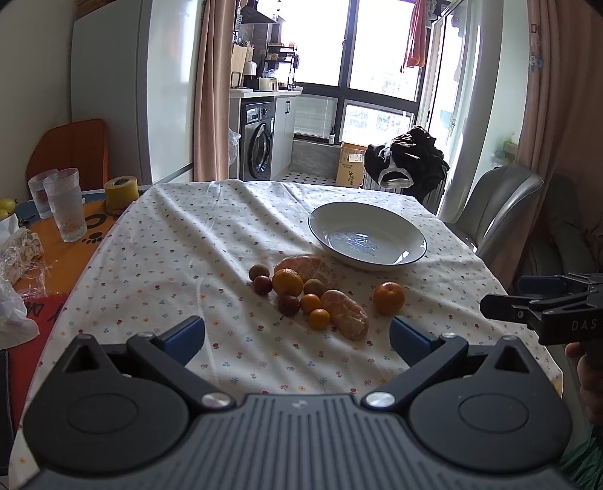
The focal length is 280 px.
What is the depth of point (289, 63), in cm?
242.4
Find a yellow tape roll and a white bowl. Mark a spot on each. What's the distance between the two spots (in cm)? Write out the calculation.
Yellow tape roll: at (120, 191), depth ≈ 50.9 cm
White bowl: at (367, 237), depth ≈ 50.7 cm
Gap in the image plane ≈ 52.4 cm
Depth gap = 50.9 − 50.7 = 0.2 cm
Total distance = √(gap in the image plane² + depth gap²) = √(52.4² + 0.2²) = 52.4 cm
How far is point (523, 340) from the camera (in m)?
0.307
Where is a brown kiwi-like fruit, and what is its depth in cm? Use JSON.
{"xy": [312, 286], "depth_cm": 35.9}
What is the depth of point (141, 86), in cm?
79.6
